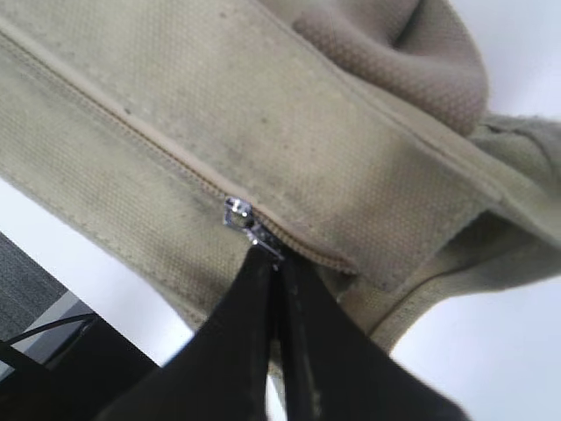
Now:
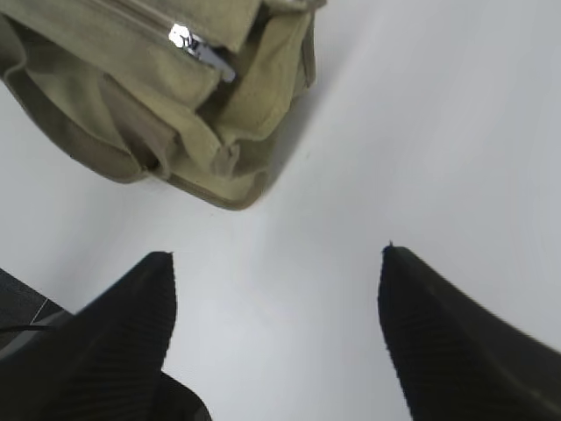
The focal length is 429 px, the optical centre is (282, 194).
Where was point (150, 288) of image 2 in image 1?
on the gripper
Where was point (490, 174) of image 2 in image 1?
out of view
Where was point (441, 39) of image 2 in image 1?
out of view
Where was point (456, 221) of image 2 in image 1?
out of view
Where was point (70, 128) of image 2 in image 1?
hidden
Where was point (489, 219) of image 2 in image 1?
out of view
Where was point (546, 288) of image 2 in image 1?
out of view
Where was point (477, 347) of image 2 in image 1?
on the gripper
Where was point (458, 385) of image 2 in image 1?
on the gripper
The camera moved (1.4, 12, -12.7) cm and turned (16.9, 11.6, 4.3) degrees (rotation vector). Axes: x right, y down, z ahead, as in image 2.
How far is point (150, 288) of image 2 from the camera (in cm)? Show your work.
Match in image 1: it moves with the camera, so can't triangulate
Depth ≈ 10.0 cm
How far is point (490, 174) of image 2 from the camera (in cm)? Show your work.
Match in image 1: out of view, so can't triangulate
Depth ≈ 39.6 cm
